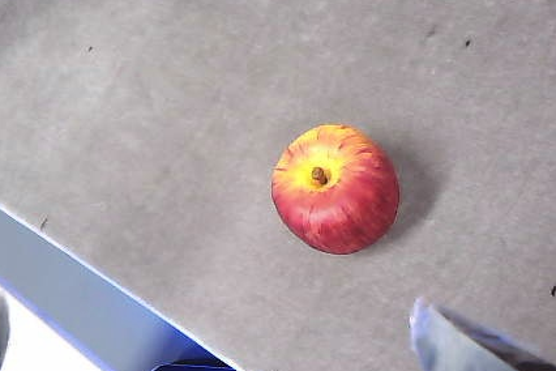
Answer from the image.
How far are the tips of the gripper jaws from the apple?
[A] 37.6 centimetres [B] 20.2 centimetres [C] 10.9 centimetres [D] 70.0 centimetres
[B]
